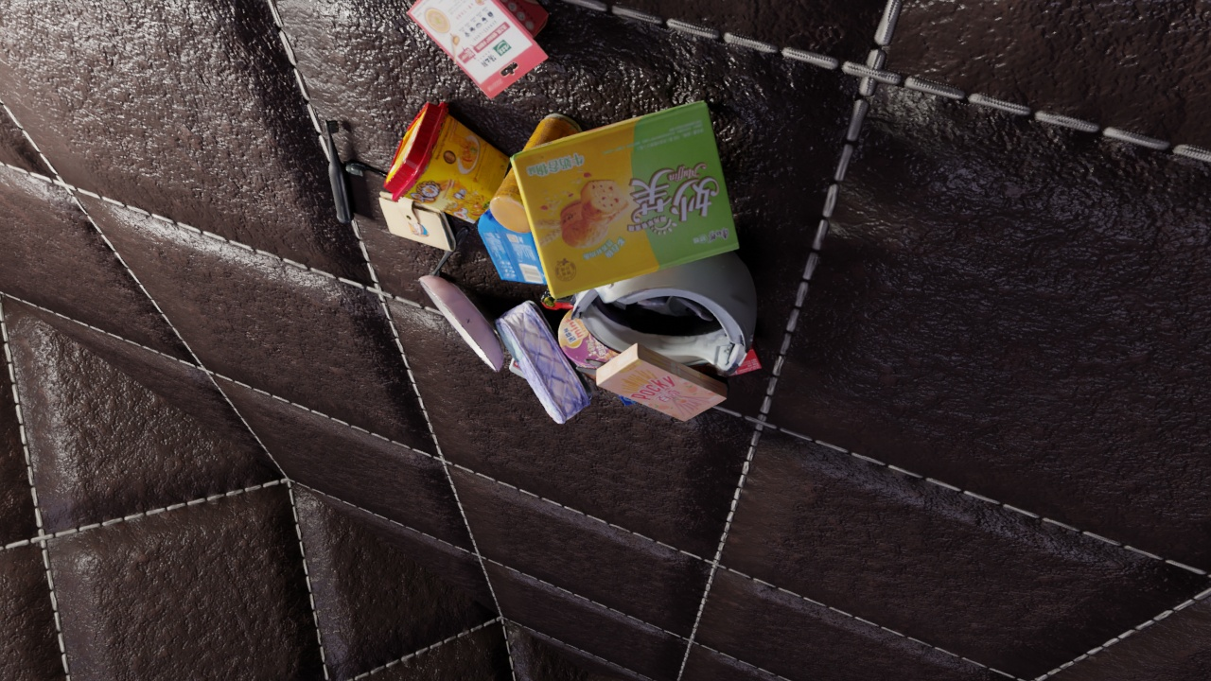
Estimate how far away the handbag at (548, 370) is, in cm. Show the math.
Opposite edges: (509, 310), (573, 417)
Real span parallel to the image plane ≈ 19.4 cm
Span in the image = √((573 − 509)² + (417 − 310)²) = 125 px
Focal length ≈ 870 px
Depth = focal length × real span ÷ span in the image = 870 × 19.4 ÷ 125 = 135.0 cm
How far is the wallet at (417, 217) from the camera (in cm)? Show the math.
Opposite edges: (380, 192), (454, 248)
Real span parallel to the image plane ≈ 13.9 cm
Span in the image = √((454 − 380)² + (248 − 192)²) = 93 px
Depth = focal length × real span ÷ span in the image = 870 × 13.9 ÷ 93 = 130.0 cm
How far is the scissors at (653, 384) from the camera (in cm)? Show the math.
Opposite edges: (603, 365), (710, 408)
Real span parallel to the image plane ≈ 15.8 cm
Span in the image = √((710 − 603)² + (408 − 365)²) = 115 px
Depth = focal length × real span ÷ span in the image = 870 × 15.8 ÷ 115 = 119.5 cm
